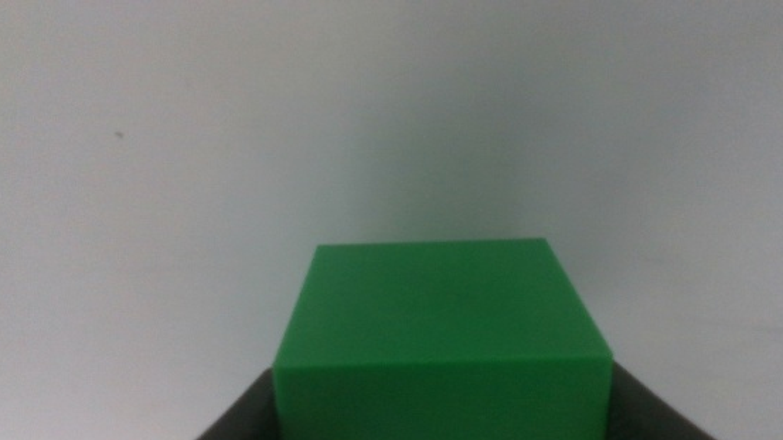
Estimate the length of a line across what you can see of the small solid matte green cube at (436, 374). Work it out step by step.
True span ~ 5.1 cm
Opposite edges: (273, 374), (610, 374)
Span in pixels = 610 - 273 = 337 px
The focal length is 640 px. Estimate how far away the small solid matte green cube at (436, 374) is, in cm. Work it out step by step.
Depth = focal length * true span / span in pixels = 640 * 5.1 / 337 = 9.7 cm
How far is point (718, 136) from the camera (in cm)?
15.5
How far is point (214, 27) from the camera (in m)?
0.138
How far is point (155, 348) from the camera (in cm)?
16.5
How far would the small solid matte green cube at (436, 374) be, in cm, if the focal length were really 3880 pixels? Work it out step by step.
Depth = focal length * true span / span in pixels = 3880 * 5.1 / 337 = 58.7 cm
